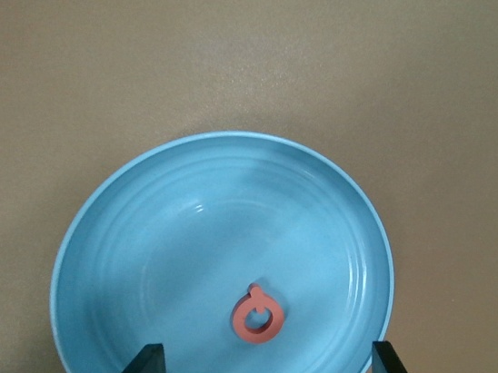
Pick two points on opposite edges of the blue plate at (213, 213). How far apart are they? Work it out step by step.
True span ≈ 19.4 cm
Edges: (52, 283), (393, 283)
Apparent span = 393 - 52 = 341 px
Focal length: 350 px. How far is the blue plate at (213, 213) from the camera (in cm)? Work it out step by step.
Distance = focal length × true span / apparent span = 350 × 19.4 / 341 = 19.9 cm
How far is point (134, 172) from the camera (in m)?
0.185
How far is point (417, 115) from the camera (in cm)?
24.0
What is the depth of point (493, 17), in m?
0.241
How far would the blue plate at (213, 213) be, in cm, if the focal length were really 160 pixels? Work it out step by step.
Distance = focal length × true span / apparent span = 160 × 19.4 / 341 = 9.1 cm
